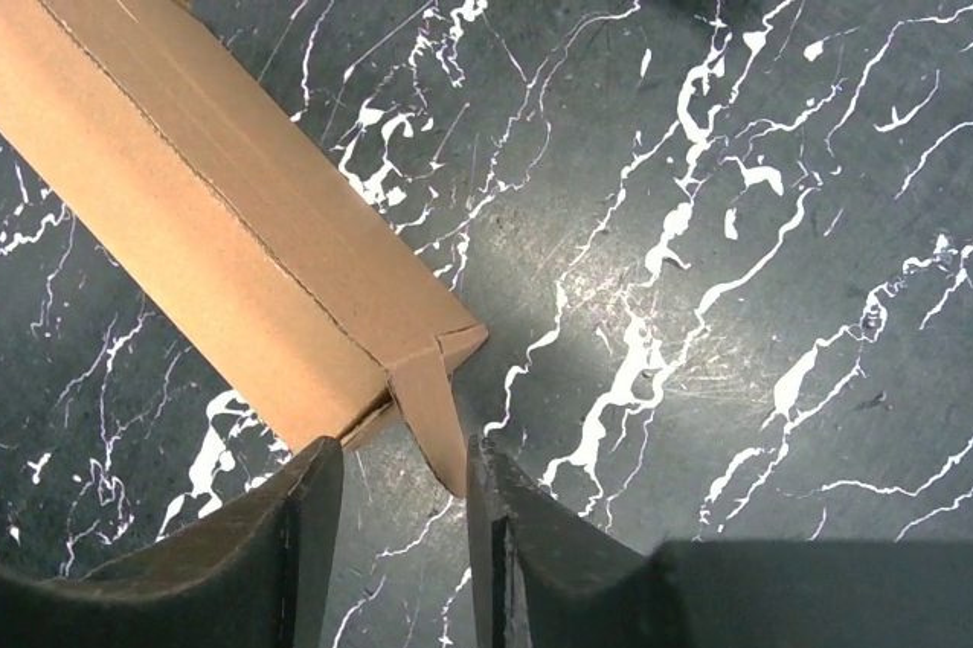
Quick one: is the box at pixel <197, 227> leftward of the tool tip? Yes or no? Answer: Yes.
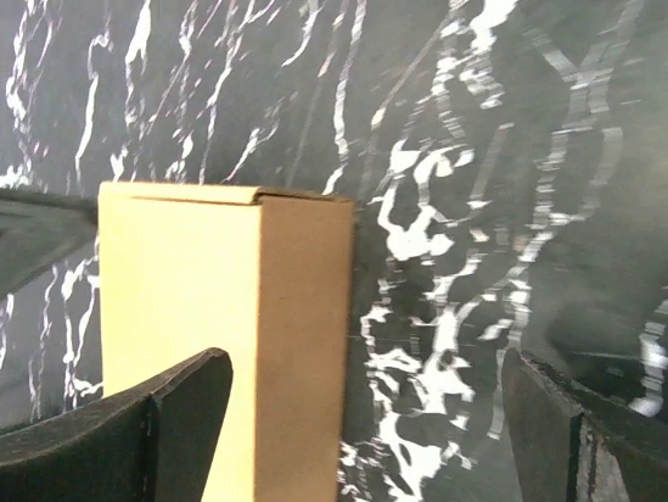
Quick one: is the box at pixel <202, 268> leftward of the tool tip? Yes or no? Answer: Yes.
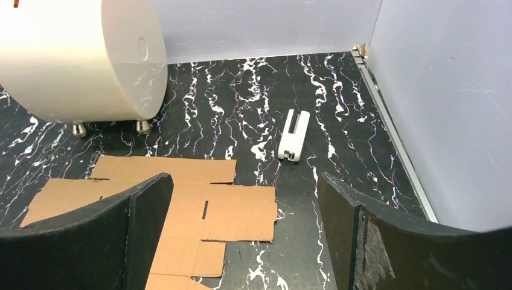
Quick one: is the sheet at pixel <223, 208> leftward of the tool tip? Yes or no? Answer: Yes.
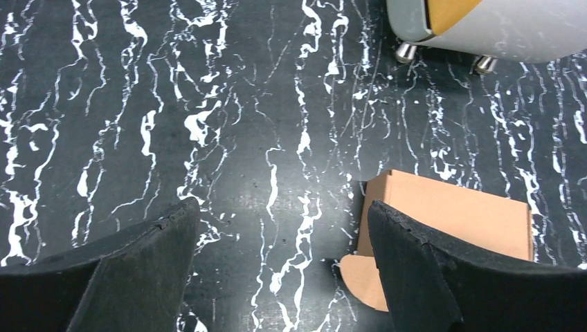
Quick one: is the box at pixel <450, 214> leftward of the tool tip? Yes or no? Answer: No.
